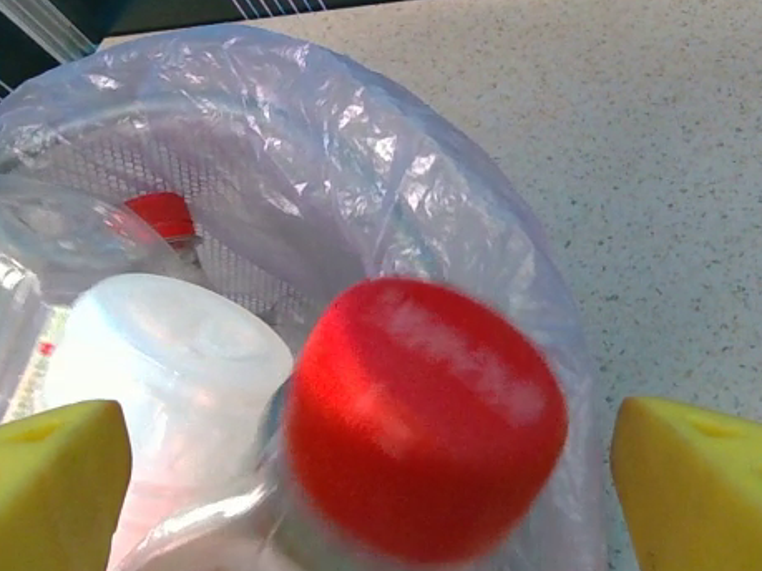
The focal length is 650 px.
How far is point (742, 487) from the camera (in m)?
0.06
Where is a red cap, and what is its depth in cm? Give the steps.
Location: (163, 209)
Edges: (146, 194), (192, 234)
Size in the image = √((192 - 146)² + (234 - 194)²) = 61 px
Actual size ≈ 2.1 cm
Depth = focal length × actual size / size in the image = 650 × 2.1 / 61 = 22.4 cm
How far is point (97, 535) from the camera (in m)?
0.08
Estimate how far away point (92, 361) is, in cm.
13.8
